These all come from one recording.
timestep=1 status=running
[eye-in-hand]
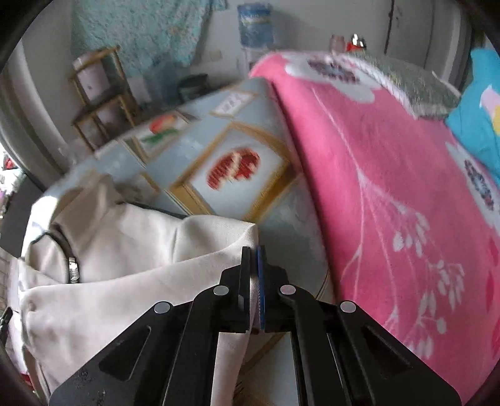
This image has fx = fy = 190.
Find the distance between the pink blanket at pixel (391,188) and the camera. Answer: 160 millimetres
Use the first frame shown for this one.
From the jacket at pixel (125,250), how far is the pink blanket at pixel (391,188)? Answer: 283 millimetres
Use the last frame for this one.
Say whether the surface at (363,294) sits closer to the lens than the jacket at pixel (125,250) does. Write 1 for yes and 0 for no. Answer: 1
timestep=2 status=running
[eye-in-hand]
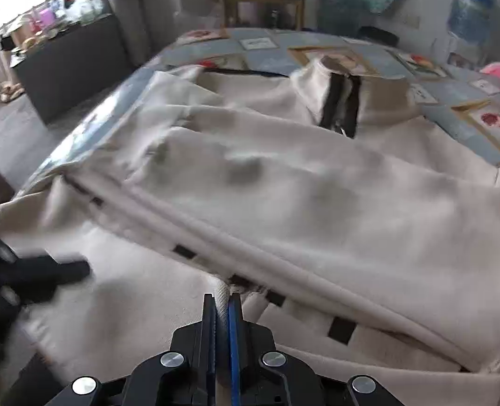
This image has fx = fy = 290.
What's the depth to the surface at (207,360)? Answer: 78 millimetres
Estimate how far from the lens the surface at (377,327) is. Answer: 154 millimetres
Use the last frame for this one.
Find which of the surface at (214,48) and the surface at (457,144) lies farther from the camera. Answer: the surface at (214,48)
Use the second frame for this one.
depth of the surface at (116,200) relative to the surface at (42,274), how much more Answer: 96 millimetres
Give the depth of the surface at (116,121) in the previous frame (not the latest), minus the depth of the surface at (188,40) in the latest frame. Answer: 711 millimetres
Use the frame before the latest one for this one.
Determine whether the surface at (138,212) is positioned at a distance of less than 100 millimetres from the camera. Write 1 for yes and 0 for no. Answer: 0
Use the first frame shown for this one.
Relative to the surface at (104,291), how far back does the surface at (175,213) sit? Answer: 72 millimetres
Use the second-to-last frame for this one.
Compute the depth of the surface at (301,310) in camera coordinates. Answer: 66 millimetres
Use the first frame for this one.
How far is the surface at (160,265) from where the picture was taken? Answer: 156 millimetres
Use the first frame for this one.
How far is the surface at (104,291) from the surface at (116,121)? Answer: 1688 millimetres
